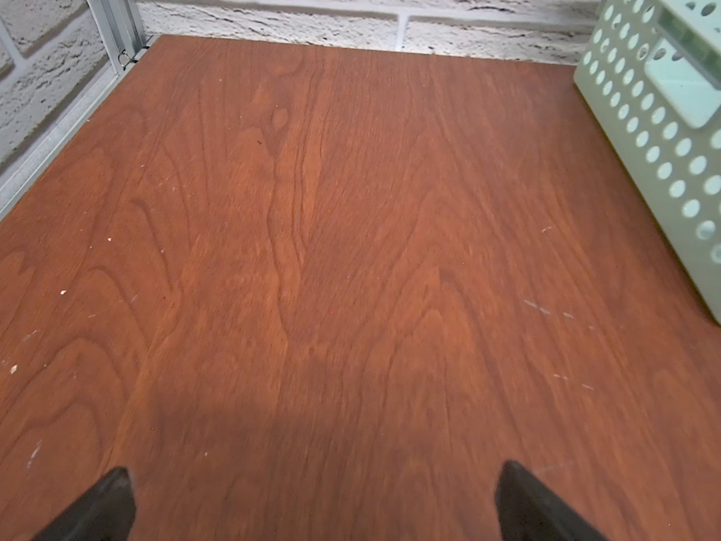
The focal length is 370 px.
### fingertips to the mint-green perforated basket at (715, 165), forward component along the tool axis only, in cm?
around 12.3 cm

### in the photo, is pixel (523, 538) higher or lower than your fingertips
lower

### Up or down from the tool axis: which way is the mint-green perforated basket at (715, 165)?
up

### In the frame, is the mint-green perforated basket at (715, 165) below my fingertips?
no

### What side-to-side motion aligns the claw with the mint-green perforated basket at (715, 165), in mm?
right 197 mm

